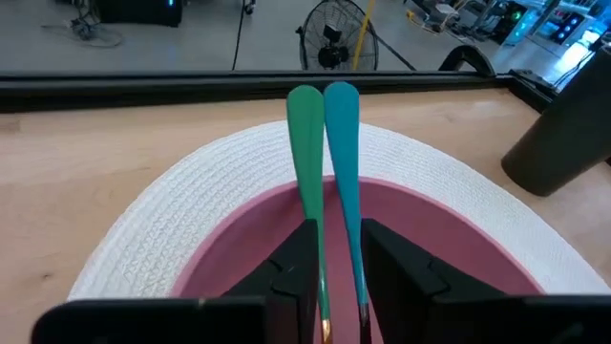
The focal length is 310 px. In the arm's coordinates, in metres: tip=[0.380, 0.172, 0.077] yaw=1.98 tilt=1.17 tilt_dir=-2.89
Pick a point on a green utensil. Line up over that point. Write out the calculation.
Green utensil: at (306, 152)
Going straight down, the gripper lands at: (274, 317)
Error right in the image ≈ -0.011 m, ignoring height (the point only appears right of the landing spot because of the viewpoint)
Error up in the image ≈ 0.037 m
Image right, in the arm's axes = (cos(yaw), sin(yaw)) = (cos(1.98), sin(1.98)) = (-0.398, 0.917)
Image up, in the arm's axes = (-sin(yaw), cos(yaw)) = (-0.917, -0.398)
Move = error right × image right + error up × image up = -0.011 × (-0.398, 0.917) + 0.037 × (-0.917, -0.398) = (-0.030, -0.025) m
New position = tip + move = (0.380, 0.172) + (-0.030, -0.025) = (0.350, 0.147) m
Distance to move = √((-0.030)² + (-0.025)²) = 0.039 m
Lined up already (within 0.02 m)? 0.039 ≥ 0.02, so no
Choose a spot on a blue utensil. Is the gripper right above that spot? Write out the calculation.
Blue utensil: at (343, 152)
Going straight down, the gripper lands at: (274, 317)
Error right in the image ≈ 0.001 m
Error up in the image ≈ 0.033 m
Image right, in the arm's axes = (cos(yaw), sin(yaw)) = (cos(1.98), sin(1.98)) = (-0.398, 0.917)
Image up, in the arm's axes = (-sin(yaw), cos(yaw)) = (-0.917, -0.398)
Move = error right × image right + error up × image up = 0.001 × (-0.398, 0.917) + 0.033 × (-0.917, -0.398) = (-0.031, -0.012) m
New position = tip + move = (0.380, 0.172) + (-0.031, -0.012) = (0.349, 0.160) m
Distance to move = √((-0.031)² + (-0.012)²) = 0.033 m
Lined up (within 0.02 m)? 0.033 ≥ 0.02, so no
